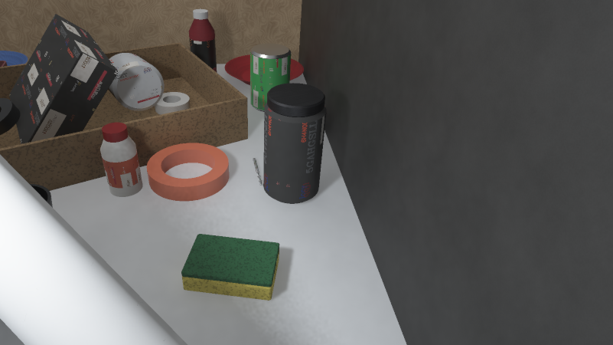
Operator: distance camera point 145,144
[millimetres] Return JSON.
Robot: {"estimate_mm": 635}
Operator: Need depth of point 219,280 from the camera. [millimetres] Return JSON.
Robot: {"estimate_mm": 450}
Operator: What's the range from the camera to the bottle at 120,161, in millimetres? Return JSON.
Robot: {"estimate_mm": 557}
Operator: Estimate the true distance between the bottle at 120,161 and the jar at 293,142. [millimetres] Return JSON.
Robot: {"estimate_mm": 225}
Operator: Which object lies further away from the lens, point 146,269 or point 58,188? Return JSON.
Robot: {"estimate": "point 58,188"}
Operator: Please estimate how far point 219,280 lies from point 58,188. [millimetres] Return JSON.
Robot: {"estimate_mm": 303}
Operator: Can you estimate how far point 275,34 is from point 146,269, in millimetres? Return JSON.
Robot: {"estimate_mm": 795}
Operator: Estimate depth: the jar at 293,142. [millimetres] Return JSON.
Robot: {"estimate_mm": 538}
